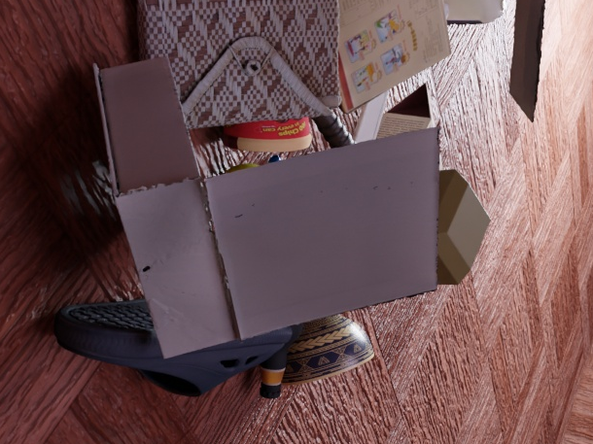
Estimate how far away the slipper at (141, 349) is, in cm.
77.1
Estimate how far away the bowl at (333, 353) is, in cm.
101.9
